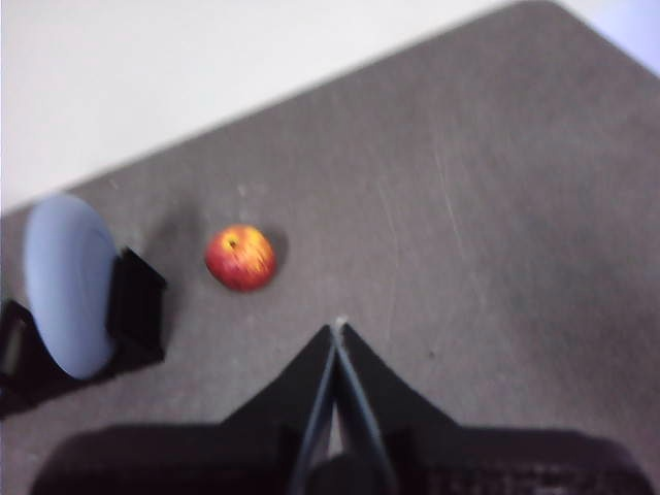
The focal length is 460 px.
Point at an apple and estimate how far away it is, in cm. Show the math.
Location: (239, 257)
Endpoints: (217, 233), (266, 283)
Size in the image = sqrt((266 - 217)^2 + (283 - 233)^2) = 70 px
Actual size ≈ 7.9 cm
Distance from the camera = focal length * actual size / size in the image = 460 * 7.9 / 70 = 51.9 cm
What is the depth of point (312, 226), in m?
0.578
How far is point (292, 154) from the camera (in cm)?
67.3
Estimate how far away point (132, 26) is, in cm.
64.0
